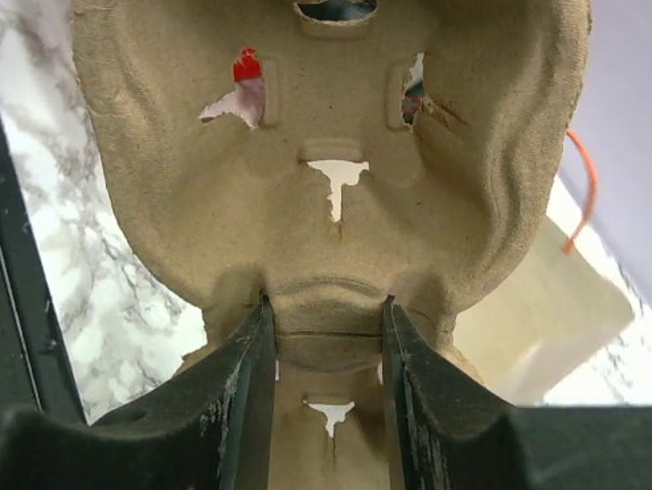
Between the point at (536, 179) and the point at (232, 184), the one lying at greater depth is the point at (232, 184).
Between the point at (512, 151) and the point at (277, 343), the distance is 7.8 cm.
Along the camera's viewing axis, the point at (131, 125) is 11.2 cm out.
